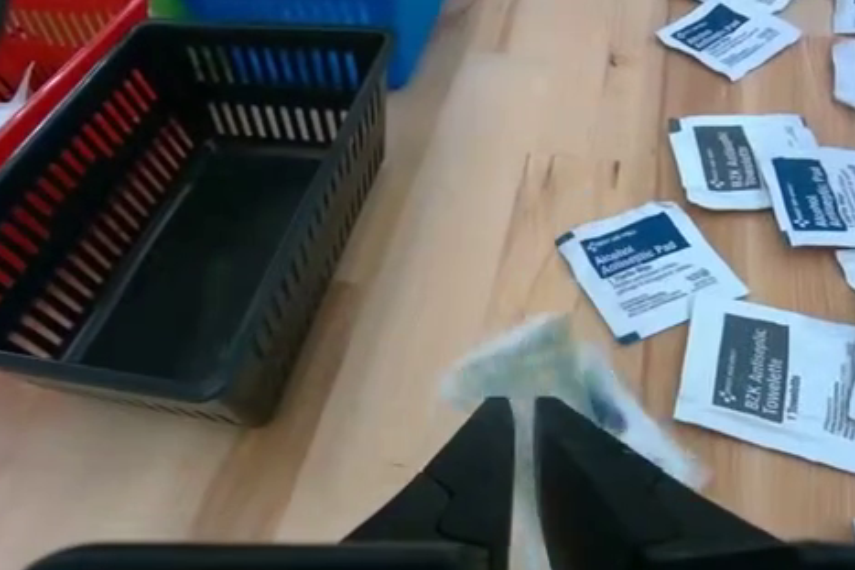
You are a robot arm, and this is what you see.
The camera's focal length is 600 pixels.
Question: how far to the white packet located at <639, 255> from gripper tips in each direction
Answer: right 50 millimeters, up 6 millimeters, forward 111 millimeters

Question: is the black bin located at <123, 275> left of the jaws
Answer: yes

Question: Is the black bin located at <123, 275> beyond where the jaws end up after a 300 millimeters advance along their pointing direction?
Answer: no

